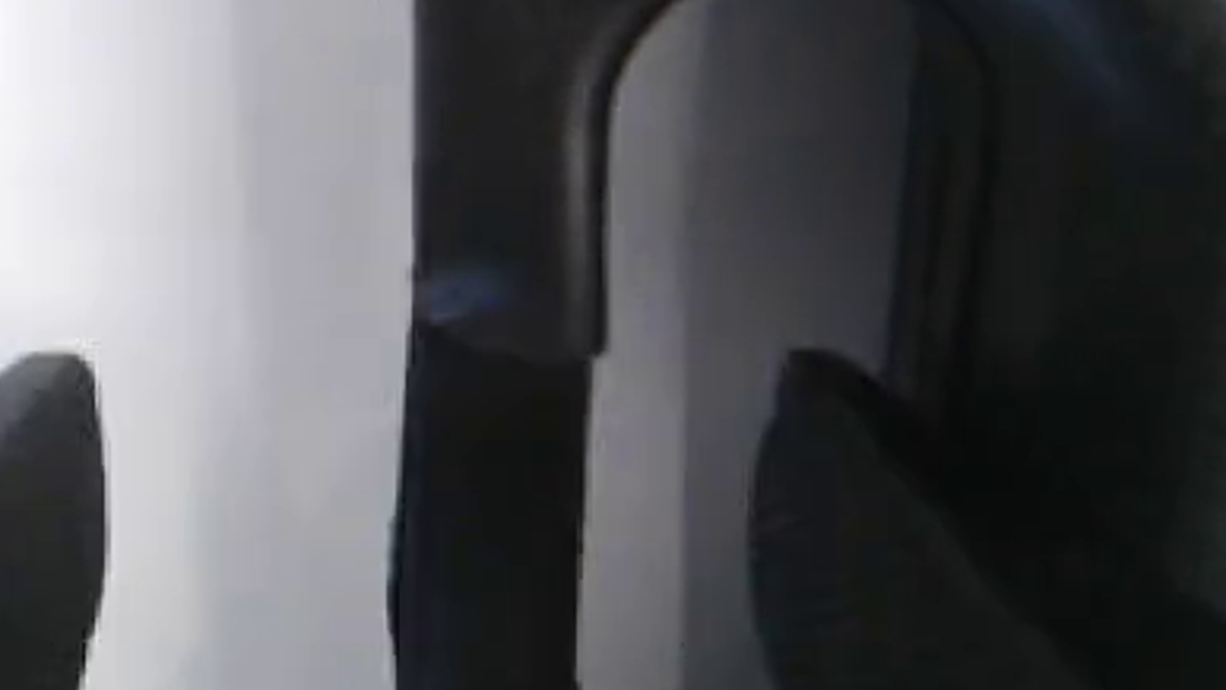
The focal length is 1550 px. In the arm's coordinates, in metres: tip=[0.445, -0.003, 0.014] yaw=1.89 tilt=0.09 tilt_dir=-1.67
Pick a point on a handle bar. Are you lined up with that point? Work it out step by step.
Handle bar: at (495, 223)
Spot straight below the gripper: (447, 531)
Offset right in the picture: about 0.003 m
Offset up in the picture: about 0.026 m
Picture right, in the arm's axes = (cos(yaw), sin(yaw)) = (cos(1.89), sin(1.89)) = (-0.314, 0.949)
Picture up, in the arm's axes = (-sin(yaw), cos(yaw)) = (-0.949, -0.314)
Move = offset right * picture right + offset up * picture up = 0.003 * (-0.314, 0.949) + 0.026 * (-0.949, -0.314) = (-0.026, -0.005) m
Target = tip + move = (0.445, -0.003) + (-0.026, -0.005) = (0.419, -0.008) m
Distance to move = sqrt((-0.026)^2 + (-0.005)^2) = 0.026 m
Lined up (within 0.02 m)? 0.026 >= 0.02, so no
